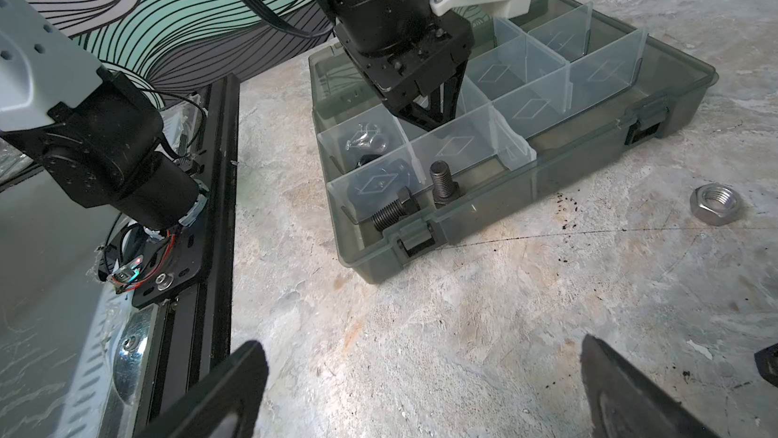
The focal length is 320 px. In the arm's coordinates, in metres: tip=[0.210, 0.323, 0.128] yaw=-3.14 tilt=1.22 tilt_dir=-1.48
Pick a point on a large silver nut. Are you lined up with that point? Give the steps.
Large silver nut: at (716, 202)
Going straight down, the gripper lands at: (466, 420)
Offset right in the picture ≈ 0.180 m
Offset up in the picture ≈ 0.104 m
Picture right, in the arm's axes = (cos(yaw), sin(yaw)) = (cos(-3.14), sin(-3.14)) = (-1.000, -0.002)
Picture up, in the arm's axes = (-sin(yaw), cos(yaw)) = (0.002, -1.000)
Move = offset right × picture right + offset up × picture up = 0.180 × (-1.000, -0.002) + 0.104 × (0.002, -1.000) = (-0.180, -0.104) m
New position = tip + move = (0.210, 0.323) + (-0.180, -0.104) = (0.030, 0.219) m
Distance to move = √((-0.180)² + (-0.104)²) = 0.208 m
Lined up (within 0.02 m)? 0.208 ≥ 0.02, so no
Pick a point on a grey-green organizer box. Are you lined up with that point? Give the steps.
Grey-green organizer box: at (593, 101)
Going straight down, the gripper lands at: (466, 420)
Offset right in the picture ≈ 0.143 m
Offset up in the picture ≈ 0.220 m
Picture right, in the arm's axes = (cos(yaw), sin(yaw)) = (cos(-3.14), sin(-3.14)) = (-1.000, -0.002)
Picture up, in the arm's axes = (-sin(yaw), cos(yaw)) = (0.002, -1.000)
Move = offset right × picture right + offset up × picture up = 0.143 × (-1.000, -0.002) + 0.220 × (0.002, -1.000) = (-0.143, -0.220) m
New position = tip + move = (0.210, 0.323) + (-0.143, -0.220) = (0.067, 0.103) m
Distance to move = √((-0.143)² + (-0.220)²) = 0.262 m
Lined up (within 0.02 m)? 0.262 ≥ 0.02, so no
